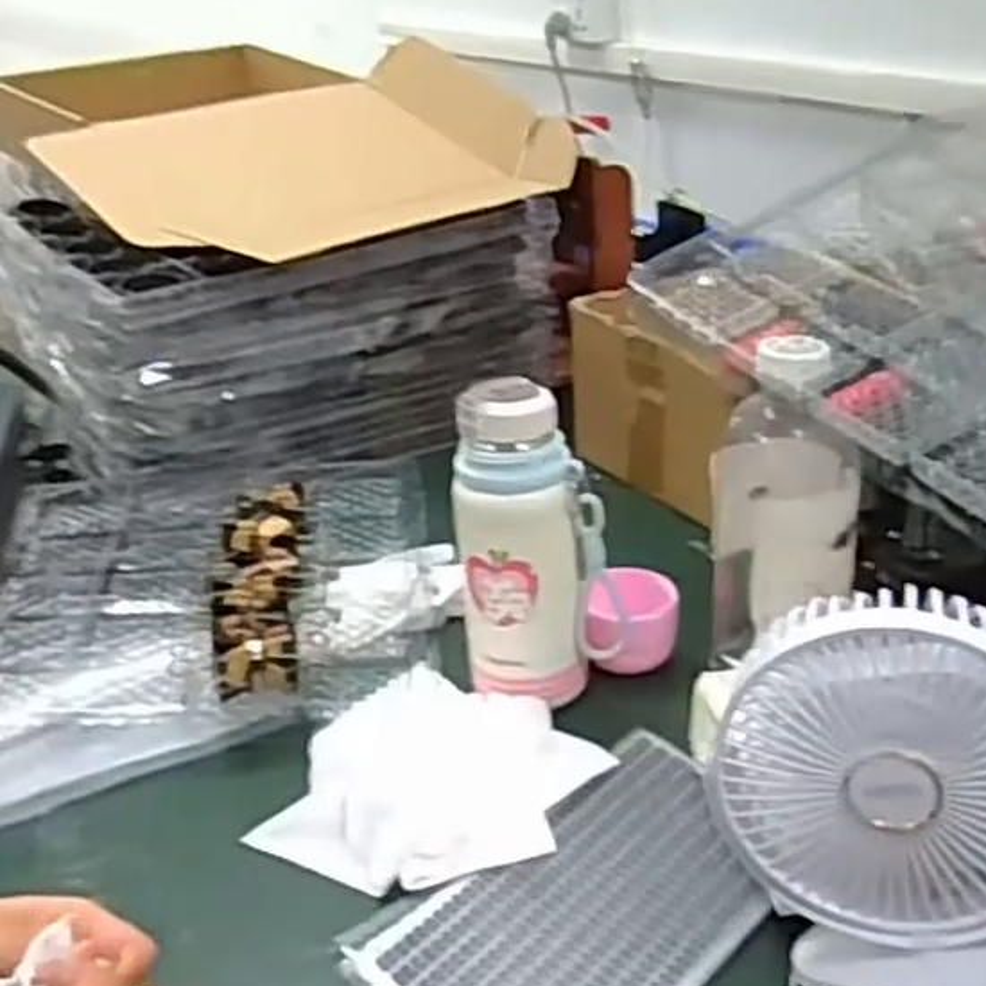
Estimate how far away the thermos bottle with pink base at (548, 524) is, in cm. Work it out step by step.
Edges: (515, 377), (550, 709)
True size ≈ 19.9 cm
Size in the image = √((550 − 515)² + (709 − 377)²) = 334 px
Focal length ≈ 1180 px
Depth = focal length × true size / size in the image = 1180 × 19.9 / 334 = 70.3 cm
